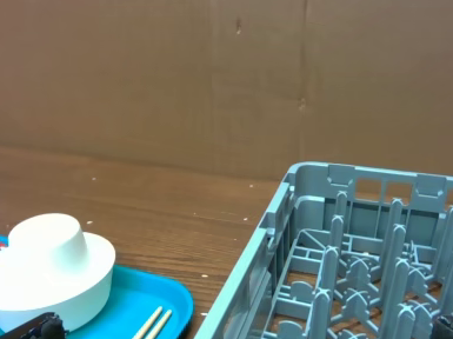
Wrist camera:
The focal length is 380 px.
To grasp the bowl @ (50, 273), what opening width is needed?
Approx. 9.5 cm.
